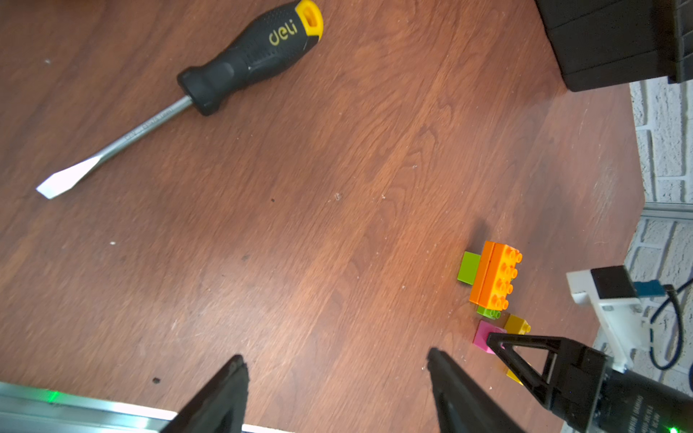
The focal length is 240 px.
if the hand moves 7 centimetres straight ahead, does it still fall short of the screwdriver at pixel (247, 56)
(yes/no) yes
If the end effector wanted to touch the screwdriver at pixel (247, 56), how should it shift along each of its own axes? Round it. left by 5 centimetres, then up by 10 centimetres, then forward by 9 centimetres
